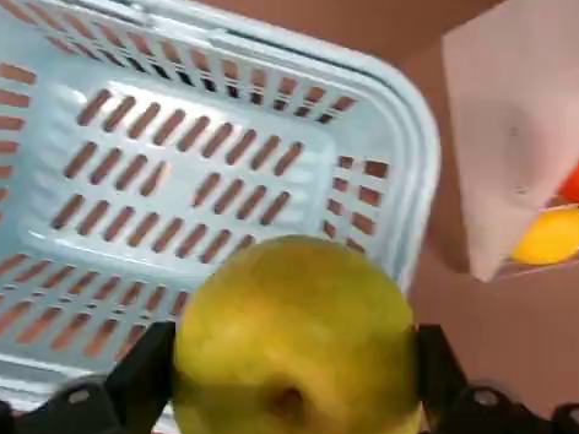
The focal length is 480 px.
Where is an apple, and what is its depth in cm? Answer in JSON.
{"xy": [293, 358], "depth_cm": 12.3}
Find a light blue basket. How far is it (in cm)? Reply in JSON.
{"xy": [130, 133], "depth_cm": 41.5}
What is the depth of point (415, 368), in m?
0.137
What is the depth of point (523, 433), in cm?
9.5
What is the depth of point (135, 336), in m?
0.324
